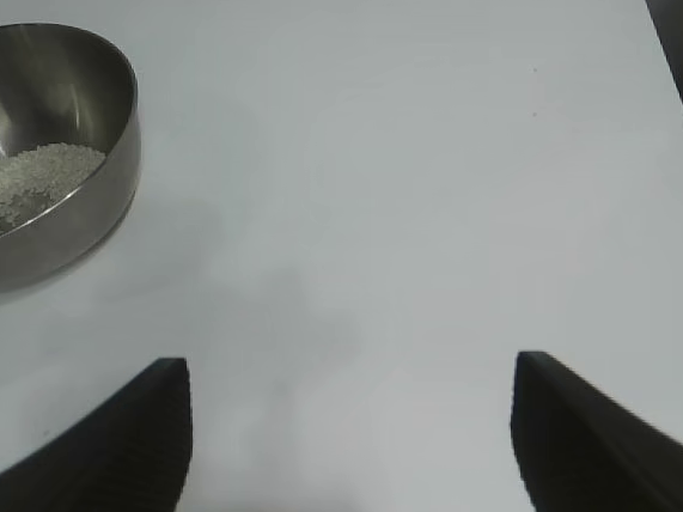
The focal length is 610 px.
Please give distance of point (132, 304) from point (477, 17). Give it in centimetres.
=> Roughly 36.7 centimeters.
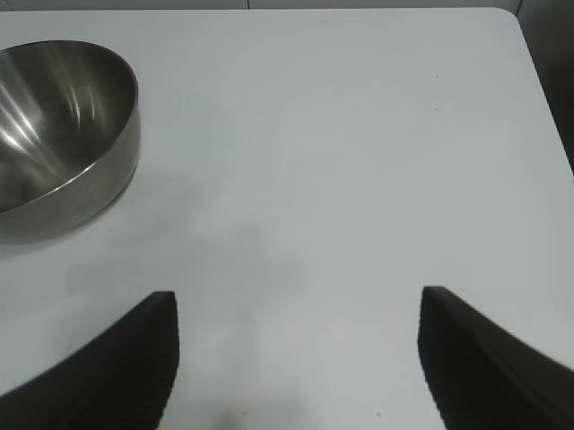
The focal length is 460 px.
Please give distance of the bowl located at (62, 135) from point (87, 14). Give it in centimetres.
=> Roughly 24.5 centimeters.
